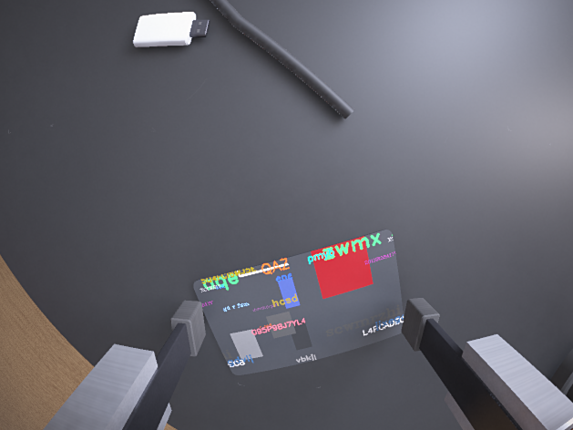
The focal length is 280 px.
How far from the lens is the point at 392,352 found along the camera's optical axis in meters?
0.12

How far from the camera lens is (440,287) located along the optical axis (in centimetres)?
11.6

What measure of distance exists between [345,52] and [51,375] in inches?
81.45

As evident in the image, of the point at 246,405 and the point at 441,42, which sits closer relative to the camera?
the point at 441,42

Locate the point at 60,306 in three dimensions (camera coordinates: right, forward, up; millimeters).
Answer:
(-124, 112, -50)

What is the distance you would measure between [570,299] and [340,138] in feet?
0.71

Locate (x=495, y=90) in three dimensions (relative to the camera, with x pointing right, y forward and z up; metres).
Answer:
(0.102, 0.100, 0.061)

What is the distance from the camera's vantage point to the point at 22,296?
985 mm

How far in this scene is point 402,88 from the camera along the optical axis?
100mm

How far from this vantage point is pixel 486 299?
4.68 inches

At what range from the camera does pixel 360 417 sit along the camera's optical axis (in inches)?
5.12

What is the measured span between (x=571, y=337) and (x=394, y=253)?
0.738 feet

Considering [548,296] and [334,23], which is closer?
[334,23]

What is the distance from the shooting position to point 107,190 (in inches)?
4.06

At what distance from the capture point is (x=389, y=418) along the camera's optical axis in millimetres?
132

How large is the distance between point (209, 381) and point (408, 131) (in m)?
0.15

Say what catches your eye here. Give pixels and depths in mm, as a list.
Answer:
- plug (169,29): 87 mm
- card (305,304): 114 mm

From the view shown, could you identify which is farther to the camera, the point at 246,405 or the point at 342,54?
the point at 246,405
